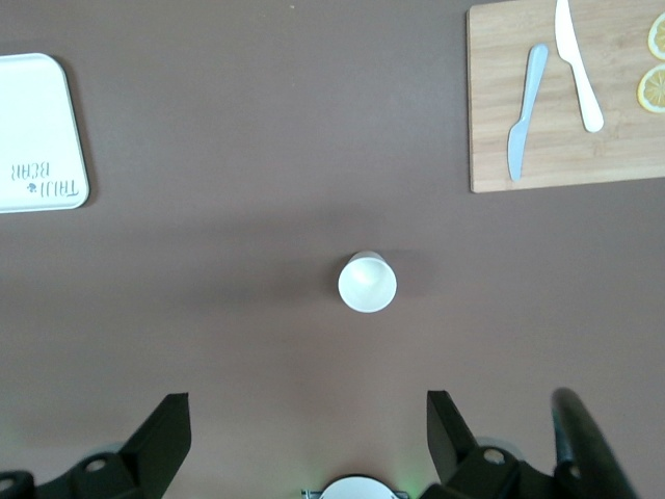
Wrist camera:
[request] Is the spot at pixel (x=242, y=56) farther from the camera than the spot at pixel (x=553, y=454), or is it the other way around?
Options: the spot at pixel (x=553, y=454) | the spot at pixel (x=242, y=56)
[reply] the spot at pixel (x=553, y=454)
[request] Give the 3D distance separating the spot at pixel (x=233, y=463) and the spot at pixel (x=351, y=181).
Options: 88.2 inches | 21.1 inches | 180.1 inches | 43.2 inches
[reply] 21.1 inches
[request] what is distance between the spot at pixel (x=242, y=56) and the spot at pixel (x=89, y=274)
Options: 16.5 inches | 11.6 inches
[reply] 16.5 inches
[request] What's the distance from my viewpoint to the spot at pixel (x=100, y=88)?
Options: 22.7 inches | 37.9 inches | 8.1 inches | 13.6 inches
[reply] 22.7 inches
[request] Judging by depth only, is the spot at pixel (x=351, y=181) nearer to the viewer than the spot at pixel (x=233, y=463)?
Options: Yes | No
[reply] Yes
